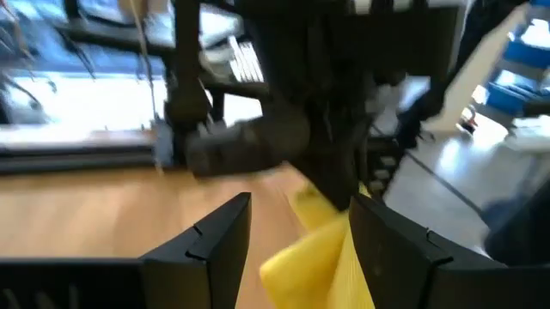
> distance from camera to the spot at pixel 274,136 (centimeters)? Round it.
13
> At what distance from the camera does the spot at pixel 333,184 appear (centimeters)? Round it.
19
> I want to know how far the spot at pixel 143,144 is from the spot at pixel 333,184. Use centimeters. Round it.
52
